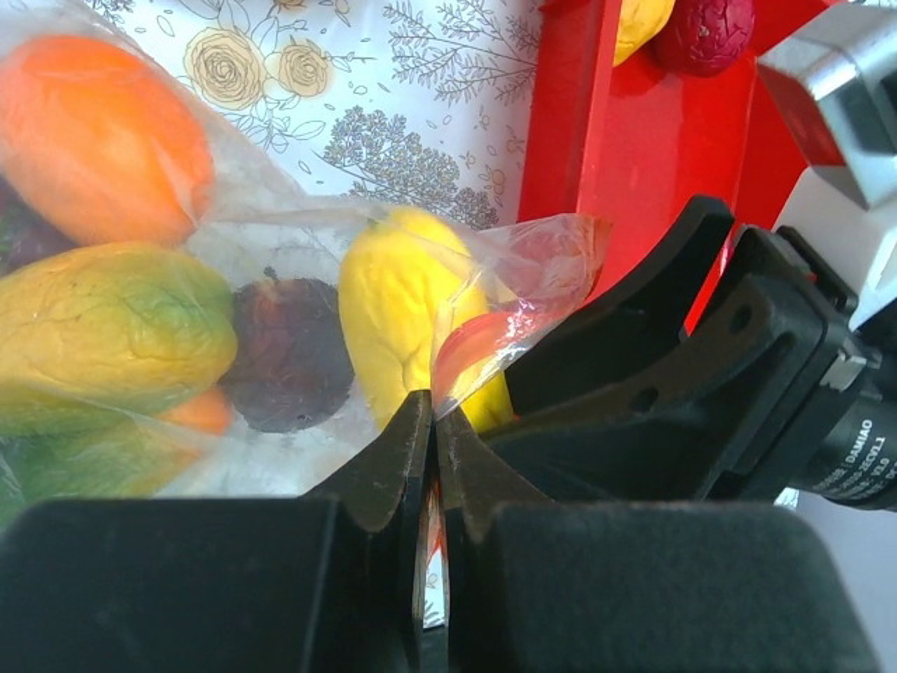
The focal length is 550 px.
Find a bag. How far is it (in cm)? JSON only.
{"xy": [216, 328], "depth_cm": 21.5}
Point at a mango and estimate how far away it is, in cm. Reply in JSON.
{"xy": [114, 328], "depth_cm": 19.0}
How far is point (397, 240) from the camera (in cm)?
16.9
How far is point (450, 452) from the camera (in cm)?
9.9
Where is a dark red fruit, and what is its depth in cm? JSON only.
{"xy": [275, 316], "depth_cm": 25.8}
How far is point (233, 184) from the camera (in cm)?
26.8
